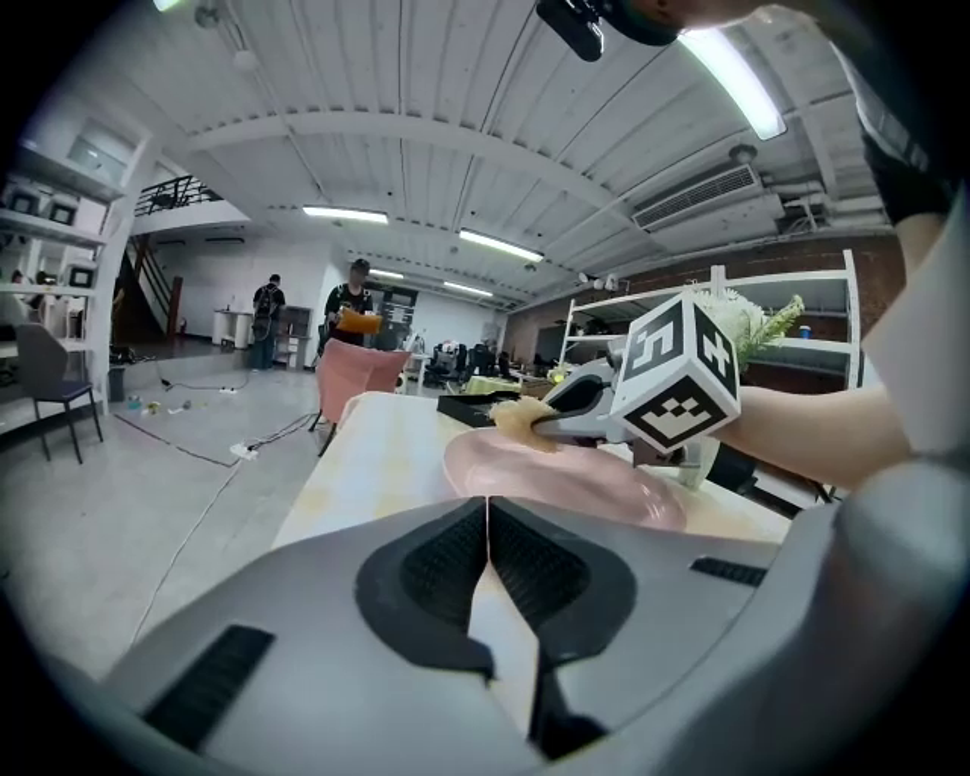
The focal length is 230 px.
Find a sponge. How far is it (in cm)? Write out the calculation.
Location: (519, 420)
Edges: (519, 443), (536, 399)
Span in the image = √((536 - 519)² + (443 - 399)²) = 47 px
Actual span ≈ 5.6 cm
Depth = focal length · actual span / span in the image = 230 · 5.6 / 47 = 27.4 cm
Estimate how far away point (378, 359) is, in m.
1.49
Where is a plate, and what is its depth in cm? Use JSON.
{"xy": [561, 472], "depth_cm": 28.3}
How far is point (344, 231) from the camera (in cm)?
348.2
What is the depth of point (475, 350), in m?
5.01
